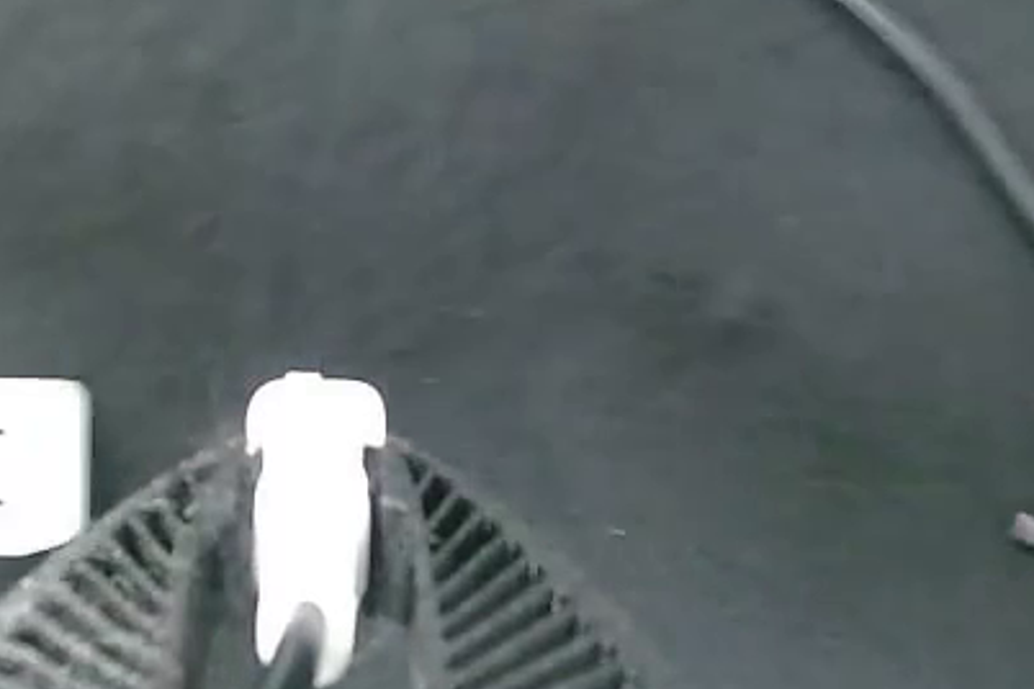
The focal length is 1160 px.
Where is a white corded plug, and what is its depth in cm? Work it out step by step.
Position in the image: (315, 536)
Edges: (253, 529), (371, 529)
Span in pixels = 371 - 253 = 118 px
True span ≈ 1.2 cm
Distance from the camera = focal length · true span / span in pixels = 1160 · 1.2 / 118 = 11.8 cm
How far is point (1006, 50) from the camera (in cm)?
20.6
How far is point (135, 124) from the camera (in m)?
0.213
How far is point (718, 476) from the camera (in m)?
0.206
